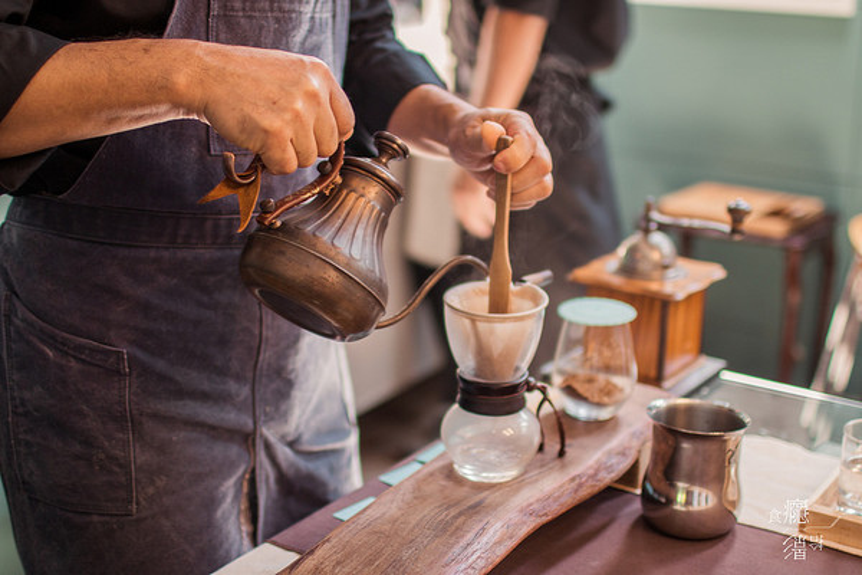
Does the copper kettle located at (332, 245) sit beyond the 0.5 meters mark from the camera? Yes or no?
yes
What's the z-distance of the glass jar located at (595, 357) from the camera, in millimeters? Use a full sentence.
The camera is separated from the glass jar located at (595, 357) by 1386 millimeters.
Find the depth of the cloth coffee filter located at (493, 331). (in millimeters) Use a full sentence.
The depth of the cloth coffee filter located at (493, 331) is 1210 millimeters.
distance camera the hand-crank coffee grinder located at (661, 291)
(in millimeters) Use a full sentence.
The camera is separated from the hand-crank coffee grinder located at (661, 291) by 1574 millimeters.
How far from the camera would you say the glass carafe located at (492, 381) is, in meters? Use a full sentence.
The camera is separated from the glass carafe located at (492, 381) by 1.235 meters.
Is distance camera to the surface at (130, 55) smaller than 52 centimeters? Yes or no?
no
